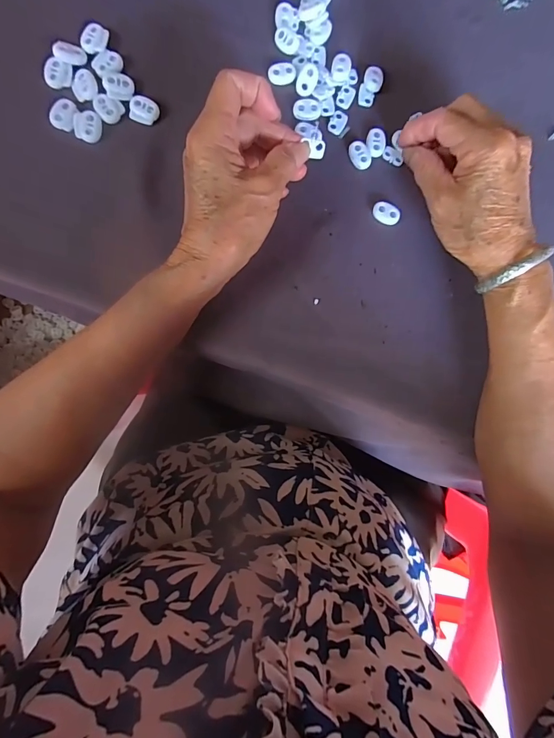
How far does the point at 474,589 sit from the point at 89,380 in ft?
1.273

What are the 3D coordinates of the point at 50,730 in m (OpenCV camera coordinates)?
(-0.084, 0.134, 0.142)

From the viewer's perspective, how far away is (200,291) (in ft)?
0.827

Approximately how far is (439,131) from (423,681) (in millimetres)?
340

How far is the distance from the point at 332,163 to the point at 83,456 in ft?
0.979

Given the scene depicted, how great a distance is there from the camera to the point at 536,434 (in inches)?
10.68

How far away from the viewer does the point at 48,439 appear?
252 mm

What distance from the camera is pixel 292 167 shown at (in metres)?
0.263

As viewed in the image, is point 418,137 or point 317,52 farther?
point 317,52

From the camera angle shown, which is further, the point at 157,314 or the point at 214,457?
the point at 214,457

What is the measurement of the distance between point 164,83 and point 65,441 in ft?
0.937

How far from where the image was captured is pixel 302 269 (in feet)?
1.008

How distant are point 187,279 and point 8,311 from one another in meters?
0.726

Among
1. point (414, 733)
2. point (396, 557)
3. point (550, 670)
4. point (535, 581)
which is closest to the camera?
point (414, 733)

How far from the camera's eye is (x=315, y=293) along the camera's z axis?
0.308 meters

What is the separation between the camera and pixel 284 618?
0.199 m

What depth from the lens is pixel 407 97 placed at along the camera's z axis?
32.1cm

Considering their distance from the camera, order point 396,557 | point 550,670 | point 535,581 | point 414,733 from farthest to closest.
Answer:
1. point 396,557
2. point 535,581
3. point 550,670
4. point 414,733

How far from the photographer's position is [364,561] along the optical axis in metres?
0.286

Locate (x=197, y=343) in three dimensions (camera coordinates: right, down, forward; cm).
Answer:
(-6.0, -2.0, 29.3)

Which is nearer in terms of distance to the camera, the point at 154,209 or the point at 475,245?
the point at 475,245

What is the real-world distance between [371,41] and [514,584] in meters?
0.438

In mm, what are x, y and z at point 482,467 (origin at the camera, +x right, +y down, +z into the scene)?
(165, 79, 309)
